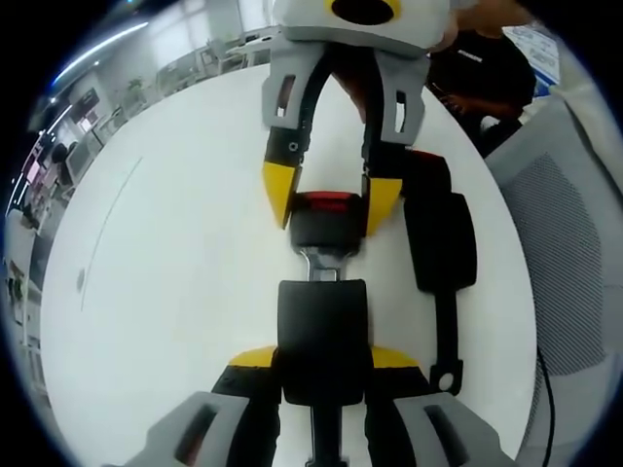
Find which of point (223, 197) and point (280, 316) lies farther from the camera. -> point (223, 197)
If you measured from the camera, how much farther would point (485, 240) be than point (295, 176), in centimetres? -> roughly 2.9 centimeters
Going by depth from the camera, is point (228, 324) the nearer one relative to point (356, 402)? Write 1 for yes and 0 for no. -> 0
dist point (280, 316) to point (223, 197), in centimetres? -> roughly 13.4 centimeters
What's the camera depth reading for point (467, 283), in centimetres? -> roughly 12.1 centimeters
If I drew a straight line from point (228, 324) to point (295, 176), how long would it be, in centimetres? -> roughly 11.3 centimeters
How far is it from point (485, 240) over to point (467, 283), in centimetres? -> roughly 7.2 centimeters
